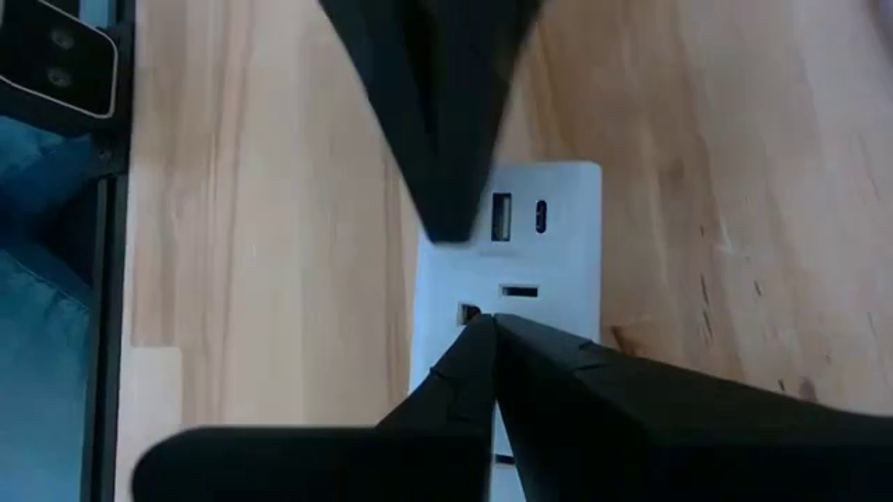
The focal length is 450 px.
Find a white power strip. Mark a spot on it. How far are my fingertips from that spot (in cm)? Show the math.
Where the fingertips would meet: at (489, 330), depth ≈ 10.9 cm
White power strip: at (509, 265), depth ≈ 10.5 cm
Ahead = object depth - fingertip depth = 10.5 - 10.9 = -0.4 cm
Right of the fingertips ≈ 0.4 cm
Down from the fingertips ≈ -1.6 cm
Distance = √(ahead² + right² + down²) = √((-0.4)² + 0.4² + (-1.6)²) = 1.7 cm
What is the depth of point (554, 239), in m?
0.103
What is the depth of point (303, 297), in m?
0.160
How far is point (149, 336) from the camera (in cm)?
17.5
